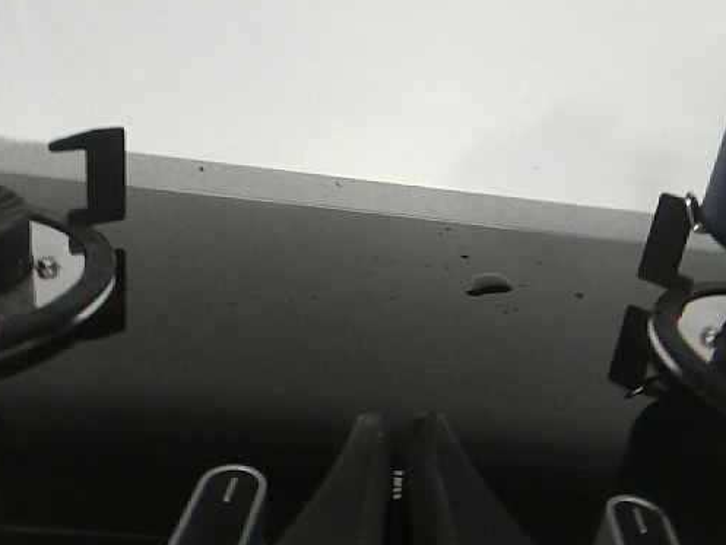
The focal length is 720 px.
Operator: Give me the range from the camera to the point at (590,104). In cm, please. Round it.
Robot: I'd estimate 55cm.
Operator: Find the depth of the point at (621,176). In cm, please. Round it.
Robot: Roughly 57cm.
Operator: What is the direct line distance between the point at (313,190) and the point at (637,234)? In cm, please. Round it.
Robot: Somewhere around 24cm.
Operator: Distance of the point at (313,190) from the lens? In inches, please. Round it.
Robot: Somewhere near 21in.
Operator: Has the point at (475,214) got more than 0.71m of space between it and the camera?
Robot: nope
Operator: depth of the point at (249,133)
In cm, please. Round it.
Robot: I'd estimate 56cm.
